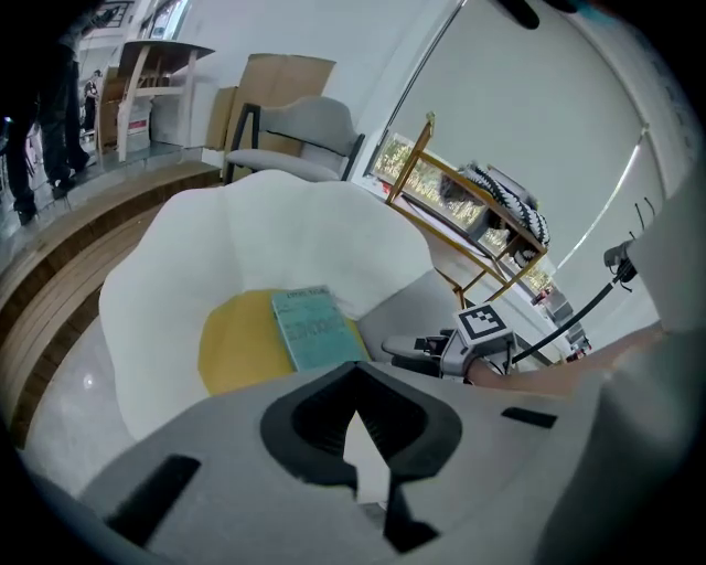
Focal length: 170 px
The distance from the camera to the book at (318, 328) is thirty-nine centimetres.
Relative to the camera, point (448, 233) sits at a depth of sixty-seven centimetres.
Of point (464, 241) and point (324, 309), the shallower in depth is point (324, 309).
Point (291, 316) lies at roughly thirty-seven centimetres from the camera.
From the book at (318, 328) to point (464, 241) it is eighty-one centimetres.
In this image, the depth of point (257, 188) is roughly thirty-seven centimetres.
